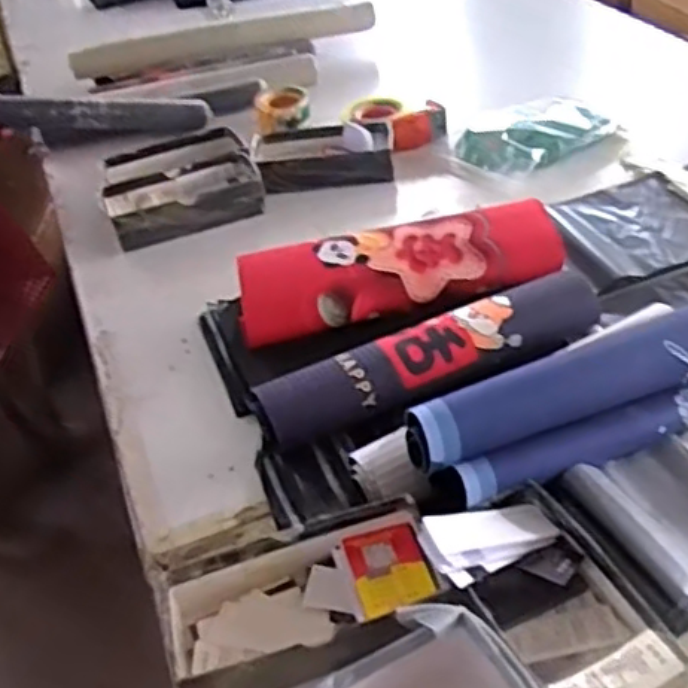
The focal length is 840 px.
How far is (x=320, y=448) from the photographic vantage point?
83.6 cm

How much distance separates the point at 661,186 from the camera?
1.16 m

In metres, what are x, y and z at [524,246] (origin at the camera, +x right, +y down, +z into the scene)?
(0.218, -0.117, 0.999)

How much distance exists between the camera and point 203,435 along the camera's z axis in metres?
0.89

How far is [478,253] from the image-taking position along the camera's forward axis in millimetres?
996

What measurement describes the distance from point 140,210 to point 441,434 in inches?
25.76

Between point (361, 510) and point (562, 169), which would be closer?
point (361, 510)

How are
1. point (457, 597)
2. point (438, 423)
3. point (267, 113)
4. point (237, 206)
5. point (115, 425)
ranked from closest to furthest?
point (457, 597) < point (438, 423) < point (115, 425) < point (237, 206) < point (267, 113)

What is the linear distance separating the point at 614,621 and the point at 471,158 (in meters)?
0.81

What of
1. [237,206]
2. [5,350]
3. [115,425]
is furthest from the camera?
[5,350]

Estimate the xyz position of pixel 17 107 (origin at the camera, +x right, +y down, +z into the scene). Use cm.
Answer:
(-49.8, -36.2, 136.4)

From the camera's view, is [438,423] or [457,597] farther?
[438,423]

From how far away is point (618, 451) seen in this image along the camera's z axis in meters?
0.76

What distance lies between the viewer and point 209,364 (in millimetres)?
987

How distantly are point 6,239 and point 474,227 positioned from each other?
95.6 centimetres

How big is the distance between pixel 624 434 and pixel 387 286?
1.114ft

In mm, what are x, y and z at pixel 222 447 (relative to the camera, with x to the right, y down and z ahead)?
(-122, 106, 875)

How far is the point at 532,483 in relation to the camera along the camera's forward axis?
0.72 meters

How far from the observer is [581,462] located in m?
0.74

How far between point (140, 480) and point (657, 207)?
757mm

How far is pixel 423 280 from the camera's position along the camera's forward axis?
0.98 m

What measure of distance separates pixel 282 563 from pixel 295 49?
47.77 inches

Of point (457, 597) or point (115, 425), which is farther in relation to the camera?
point (115, 425)
